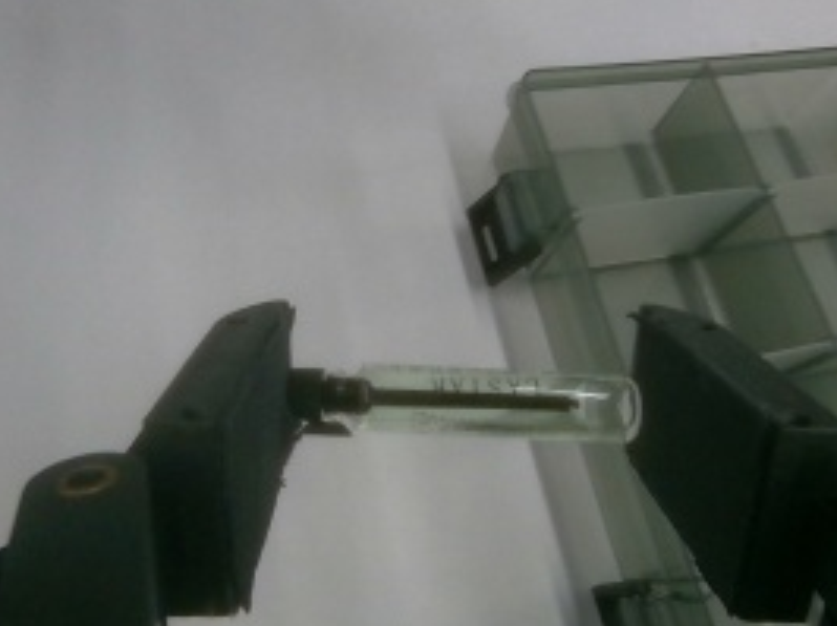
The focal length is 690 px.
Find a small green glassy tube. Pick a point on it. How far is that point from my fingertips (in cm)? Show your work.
Where the fingertips would meet: at (452, 345), depth: about 11.2 cm
Small green glassy tube: at (398, 397), depth: about 8.5 cm
Ahead = object depth - fingertip depth = 8.5 - 11.2 = -2.7 cm
Right of the fingertips: about -0.9 cm
Down from the fingertips: about 0.5 cm
Total distance = sqrt(ahead^2 + right^2 + down^2) = sqrt((-2.7)^2 + (-0.9)^2 + 0.5^2) = 2.9 cm
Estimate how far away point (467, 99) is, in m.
0.247
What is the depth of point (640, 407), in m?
0.091
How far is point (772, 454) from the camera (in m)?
0.066
